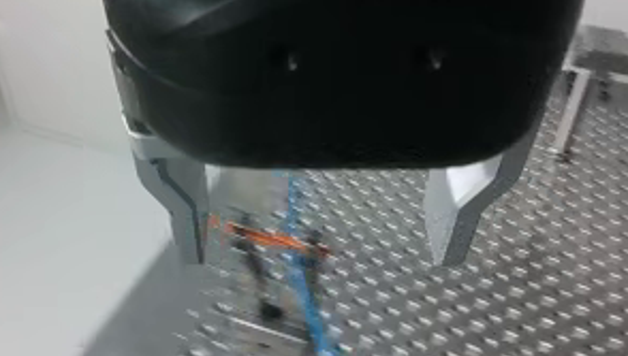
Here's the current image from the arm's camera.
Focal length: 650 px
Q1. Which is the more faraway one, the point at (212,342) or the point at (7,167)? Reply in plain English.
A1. The farther one is the point at (7,167).

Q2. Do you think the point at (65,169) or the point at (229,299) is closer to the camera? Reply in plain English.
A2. The nearer one is the point at (229,299).

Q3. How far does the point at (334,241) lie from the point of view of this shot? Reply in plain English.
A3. It's roughly 46.2 cm from the lens.

